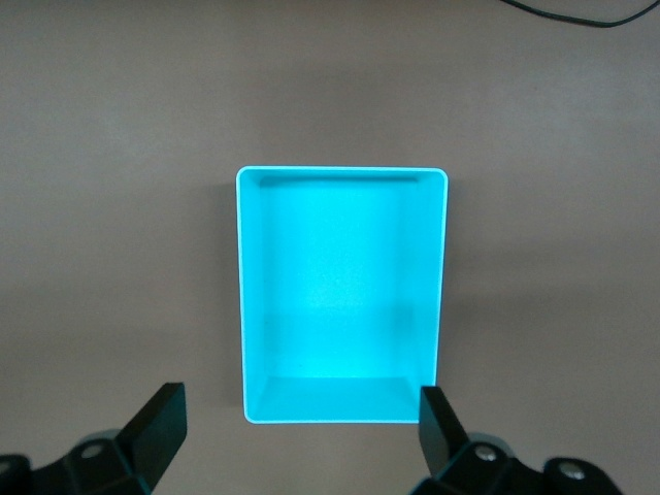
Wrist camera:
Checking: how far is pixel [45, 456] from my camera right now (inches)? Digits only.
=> 23.8
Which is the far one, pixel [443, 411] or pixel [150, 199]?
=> pixel [150, 199]
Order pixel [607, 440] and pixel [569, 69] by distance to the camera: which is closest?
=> pixel [569, 69]
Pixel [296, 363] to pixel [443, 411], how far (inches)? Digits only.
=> 18.8
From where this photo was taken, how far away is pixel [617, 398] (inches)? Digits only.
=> 23.7
